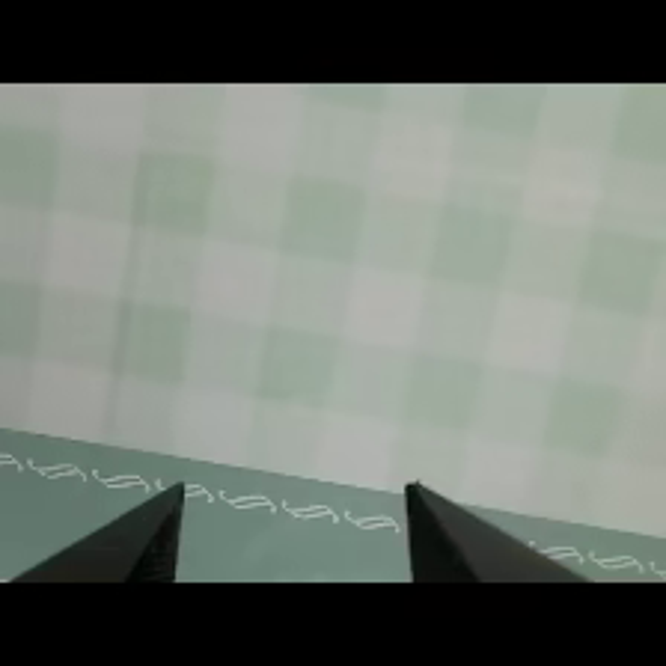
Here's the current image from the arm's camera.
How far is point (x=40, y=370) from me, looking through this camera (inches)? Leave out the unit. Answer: 14.6
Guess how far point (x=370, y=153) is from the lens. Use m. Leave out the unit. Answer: 0.357
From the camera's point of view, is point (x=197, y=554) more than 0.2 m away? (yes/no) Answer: Yes
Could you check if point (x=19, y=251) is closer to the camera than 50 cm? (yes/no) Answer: Yes
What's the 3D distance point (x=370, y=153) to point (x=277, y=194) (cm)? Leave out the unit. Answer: 5.3
